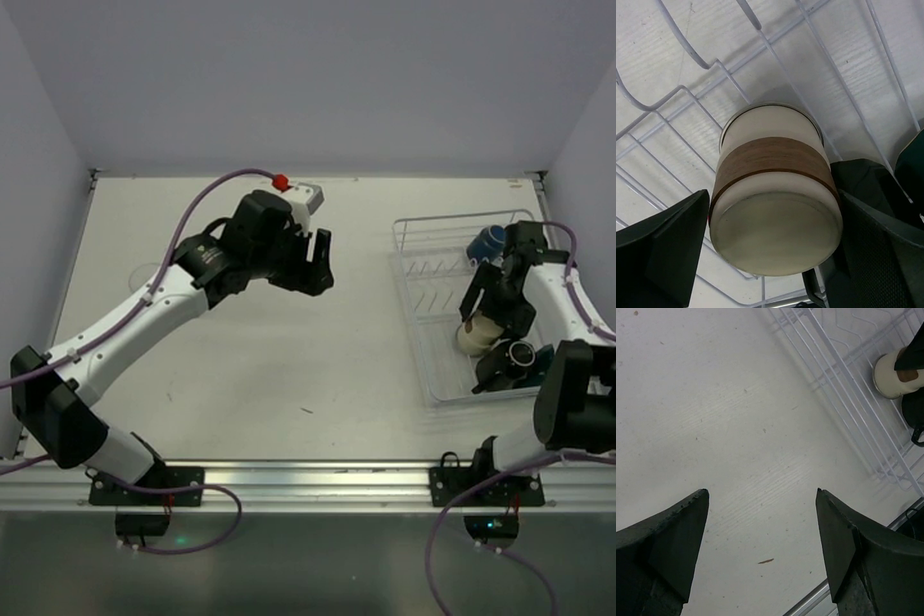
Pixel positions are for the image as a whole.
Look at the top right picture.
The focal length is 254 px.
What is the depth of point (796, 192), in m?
0.105
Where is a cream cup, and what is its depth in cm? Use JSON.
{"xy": [773, 174], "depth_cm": 10.9}
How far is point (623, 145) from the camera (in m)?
0.224
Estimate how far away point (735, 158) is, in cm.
12.7
